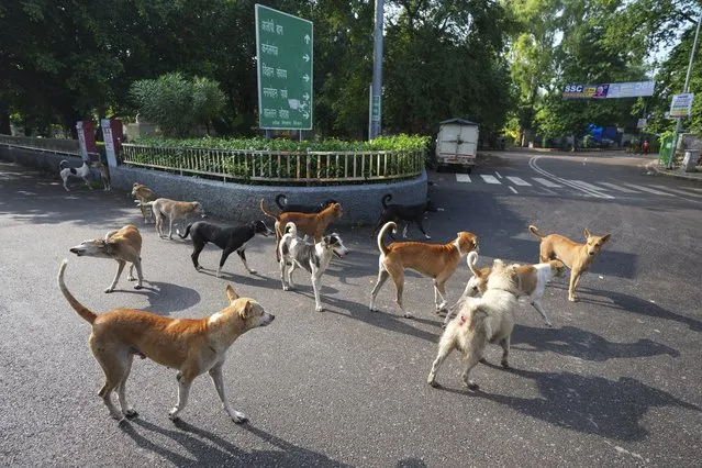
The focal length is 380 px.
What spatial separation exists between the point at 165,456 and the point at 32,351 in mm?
2537

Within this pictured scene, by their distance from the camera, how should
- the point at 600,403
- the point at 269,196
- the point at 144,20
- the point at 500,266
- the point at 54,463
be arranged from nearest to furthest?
the point at 54,463 < the point at 600,403 < the point at 500,266 < the point at 269,196 < the point at 144,20

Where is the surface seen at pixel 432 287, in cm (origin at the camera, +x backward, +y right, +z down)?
(-648, 138, 90)

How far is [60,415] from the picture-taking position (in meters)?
3.40

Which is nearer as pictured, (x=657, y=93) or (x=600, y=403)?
(x=600, y=403)

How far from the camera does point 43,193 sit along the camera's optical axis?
46.6 feet

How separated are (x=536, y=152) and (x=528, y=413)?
4791cm

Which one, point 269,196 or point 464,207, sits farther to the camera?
point 464,207

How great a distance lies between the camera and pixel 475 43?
24.1 metres

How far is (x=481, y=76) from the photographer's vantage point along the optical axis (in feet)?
81.2

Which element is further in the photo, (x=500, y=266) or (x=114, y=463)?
(x=500, y=266)

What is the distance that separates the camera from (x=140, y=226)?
9.81 metres

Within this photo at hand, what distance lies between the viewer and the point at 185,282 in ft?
21.0

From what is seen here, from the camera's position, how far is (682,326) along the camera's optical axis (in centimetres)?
534

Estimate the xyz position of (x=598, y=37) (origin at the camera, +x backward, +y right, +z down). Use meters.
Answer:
(-43.78, 28.27, -22.43)

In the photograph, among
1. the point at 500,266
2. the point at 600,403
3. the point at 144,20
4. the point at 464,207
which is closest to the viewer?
the point at 600,403

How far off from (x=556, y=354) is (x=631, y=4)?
1219 inches

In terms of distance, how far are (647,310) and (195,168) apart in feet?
36.9

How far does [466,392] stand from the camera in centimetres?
386

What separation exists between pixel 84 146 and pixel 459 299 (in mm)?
17651

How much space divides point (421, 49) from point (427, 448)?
24.2m

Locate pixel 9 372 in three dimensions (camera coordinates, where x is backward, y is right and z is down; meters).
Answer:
(-3.96, -3.54, 1.44)

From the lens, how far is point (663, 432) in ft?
11.1
